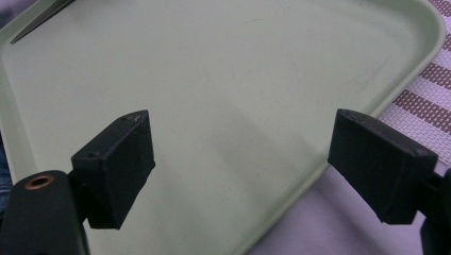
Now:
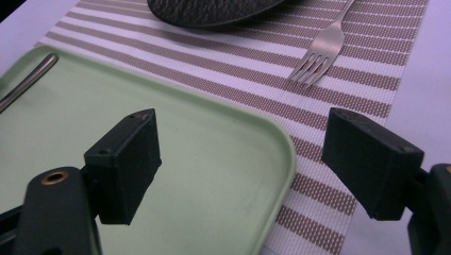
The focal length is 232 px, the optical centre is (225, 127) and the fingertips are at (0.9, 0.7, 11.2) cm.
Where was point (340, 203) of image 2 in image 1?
out of view
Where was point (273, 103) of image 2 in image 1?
out of view
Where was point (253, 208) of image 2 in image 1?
[370, 85]
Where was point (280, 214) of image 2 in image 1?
[400, 96]
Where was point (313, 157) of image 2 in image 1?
out of view
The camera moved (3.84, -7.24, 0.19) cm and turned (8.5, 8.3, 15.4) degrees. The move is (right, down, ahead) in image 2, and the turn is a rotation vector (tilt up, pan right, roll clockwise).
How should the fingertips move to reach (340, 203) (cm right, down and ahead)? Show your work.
Match in image 1: out of view, so can't triangulate
Depth ~ 13.3 cm
Right of the camera = (x - centre x) * depth / focal length = (340 - 225) * 13.3 / 232 = 6.6 cm
Down from the camera = (y - centre y) * depth / focal length = (203 - 127) * 13.3 / 232 = 4.4 cm
From the fingertips = (right, down, depth) - fingertips = (6.6, 4.4, 13.3) - (0.9, 0.7, 11.2) = (5.7, 3.7, 2.1) cm
Would the fingertips close on that exact spot? no
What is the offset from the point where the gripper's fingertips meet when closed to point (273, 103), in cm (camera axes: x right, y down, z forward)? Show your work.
Match in image 1: out of view, so can't triangulate
Depth ~ 17.7 cm
Right of the camera = (x - centre x) * depth / focal length = (273 - 225) * 17.7 / 232 = 3.7 cm
Down from the camera = (y - centre y) * depth / focal length = (103 - 127) * 17.7 / 232 = -1.8 cm
From the fingertips = (right, down, depth) - fingertips = (3.7, -1.8, 17.7) - (0.9, 0.7, 11.2) = (2.8, -2.5, 6.5) cm
Would the fingertips close on that exact spot? no
